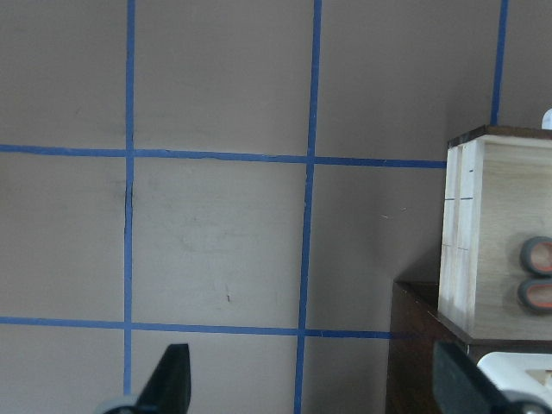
At what distance from the camera does point (533, 185) appear?
A) 2.7 inches
B) 9.2 inches
C) 5.0 inches
D) 16.9 inches
D)
Let me know the depth of point (505, 151).
A) 29.1 inches
B) 4.5 inches
C) 8.4 inches
D) 15.6 inches
D)
What distance is point (457, 104) from the camera at?
A) 13.6 inches
B) 20.9 inches
B)
